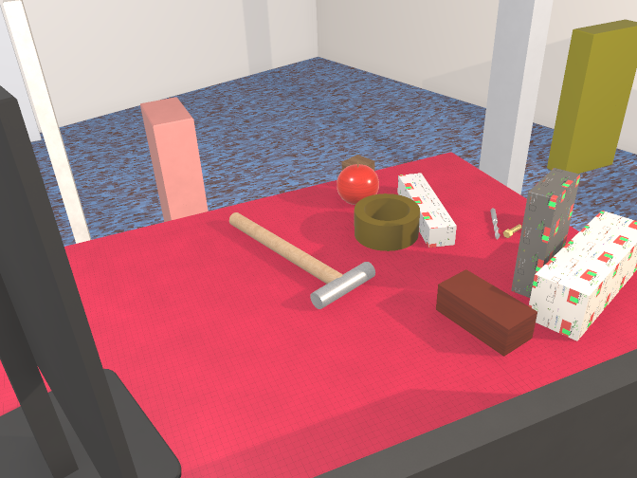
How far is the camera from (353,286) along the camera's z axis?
88.4 centimetres

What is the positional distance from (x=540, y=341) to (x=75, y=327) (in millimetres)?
660

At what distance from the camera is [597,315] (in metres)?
0.825

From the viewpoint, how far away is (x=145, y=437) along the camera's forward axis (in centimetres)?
66.6

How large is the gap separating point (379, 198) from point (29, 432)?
0.639 metres

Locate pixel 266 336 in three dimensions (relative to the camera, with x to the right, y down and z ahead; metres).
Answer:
(-0.071, 0.134, 0.818)

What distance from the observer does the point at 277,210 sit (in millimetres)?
1111

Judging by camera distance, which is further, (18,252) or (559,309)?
(559,309)

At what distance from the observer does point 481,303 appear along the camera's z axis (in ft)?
2.599

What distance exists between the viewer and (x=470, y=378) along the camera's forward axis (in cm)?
74.1

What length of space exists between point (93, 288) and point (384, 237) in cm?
47.1

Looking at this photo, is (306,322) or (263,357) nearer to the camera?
(263,357)

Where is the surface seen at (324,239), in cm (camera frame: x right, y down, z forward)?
(1.0, 0.1, 102.0)

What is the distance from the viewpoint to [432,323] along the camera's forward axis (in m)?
0.829

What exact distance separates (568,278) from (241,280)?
1.533 ft

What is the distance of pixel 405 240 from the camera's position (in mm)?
980

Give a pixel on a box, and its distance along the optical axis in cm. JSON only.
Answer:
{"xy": [430, 211], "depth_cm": 101.1}

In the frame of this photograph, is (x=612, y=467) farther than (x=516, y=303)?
No
